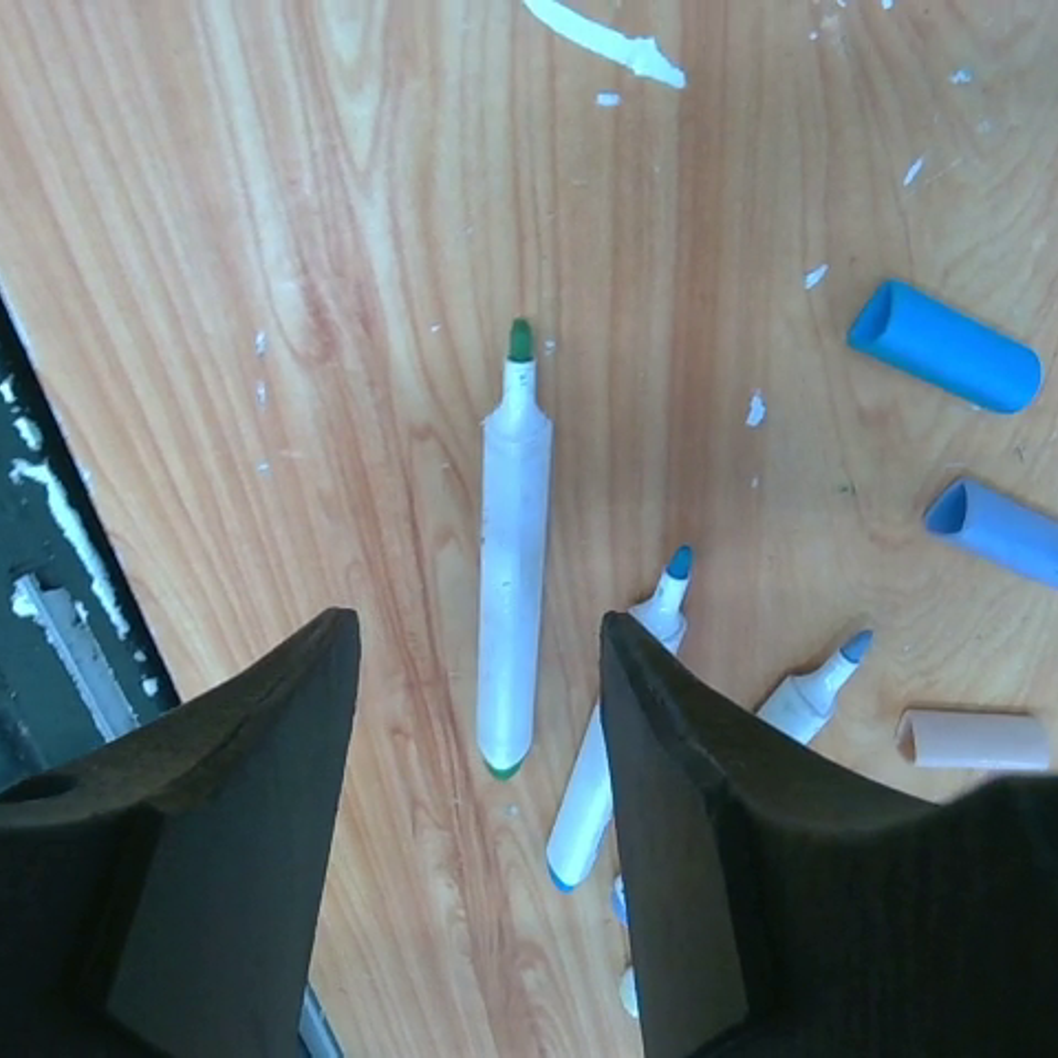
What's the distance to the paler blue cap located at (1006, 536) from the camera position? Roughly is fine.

16 centimetres.

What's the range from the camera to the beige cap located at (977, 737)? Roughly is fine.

19 centimetres.

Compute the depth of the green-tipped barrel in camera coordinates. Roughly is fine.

17 centimetres.

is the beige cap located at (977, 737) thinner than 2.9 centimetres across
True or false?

True.

